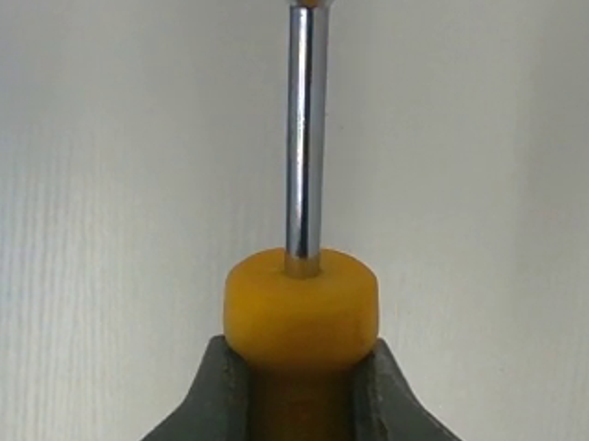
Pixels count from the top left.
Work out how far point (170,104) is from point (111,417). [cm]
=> roughly 15.4 cm
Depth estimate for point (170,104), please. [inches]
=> roughly 14.5 in
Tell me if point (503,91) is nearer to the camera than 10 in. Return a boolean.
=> false
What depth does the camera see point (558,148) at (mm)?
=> roughly 364 mm
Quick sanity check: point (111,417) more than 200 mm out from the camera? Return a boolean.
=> true
